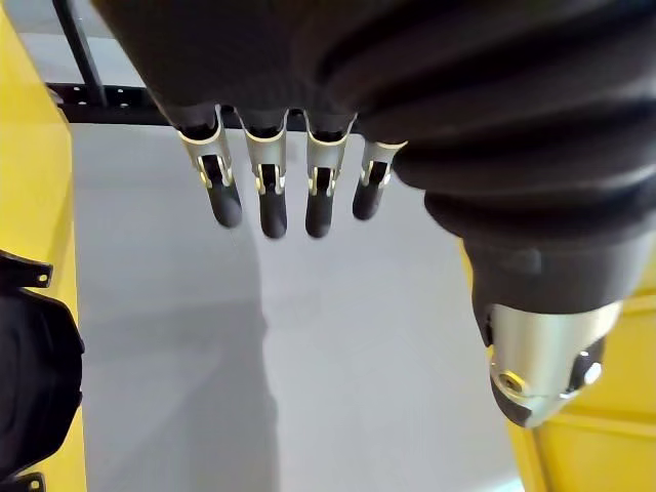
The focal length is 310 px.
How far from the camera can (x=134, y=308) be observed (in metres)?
0.649

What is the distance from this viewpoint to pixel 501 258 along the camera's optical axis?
0.449 ft

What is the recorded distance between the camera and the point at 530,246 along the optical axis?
119mm

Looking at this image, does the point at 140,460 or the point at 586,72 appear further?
the point at 140,460

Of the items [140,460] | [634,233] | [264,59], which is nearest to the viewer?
[264,59]

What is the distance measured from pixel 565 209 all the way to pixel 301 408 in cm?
72.3

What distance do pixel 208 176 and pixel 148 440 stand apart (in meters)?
0.668

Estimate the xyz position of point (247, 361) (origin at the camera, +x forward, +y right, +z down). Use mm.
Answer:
(696, -196, 232)

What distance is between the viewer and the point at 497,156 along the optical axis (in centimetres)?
9.3

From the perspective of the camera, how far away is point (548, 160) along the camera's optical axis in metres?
0.086

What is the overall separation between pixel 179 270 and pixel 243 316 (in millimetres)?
173

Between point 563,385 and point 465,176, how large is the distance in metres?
0.185

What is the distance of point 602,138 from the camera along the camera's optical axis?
7.9cm

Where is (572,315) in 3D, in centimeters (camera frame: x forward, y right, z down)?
(14.8, 11.3, 2.7)

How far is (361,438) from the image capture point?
72.9 cm

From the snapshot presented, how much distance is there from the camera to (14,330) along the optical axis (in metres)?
0.223

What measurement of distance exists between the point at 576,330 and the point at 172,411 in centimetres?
71.2

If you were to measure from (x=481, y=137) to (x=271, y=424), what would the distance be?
0.740 metres

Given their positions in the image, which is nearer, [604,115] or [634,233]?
[604,115]

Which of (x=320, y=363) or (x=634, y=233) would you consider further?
(x=320, y=363)

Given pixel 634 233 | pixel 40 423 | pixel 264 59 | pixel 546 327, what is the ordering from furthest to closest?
pixel 40 423 → pixel 546 327 → pixel 634 233 → pixel 264 59

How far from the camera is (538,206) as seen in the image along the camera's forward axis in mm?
106

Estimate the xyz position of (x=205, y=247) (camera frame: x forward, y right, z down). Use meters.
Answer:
(0.720, -0.301, -0.023)
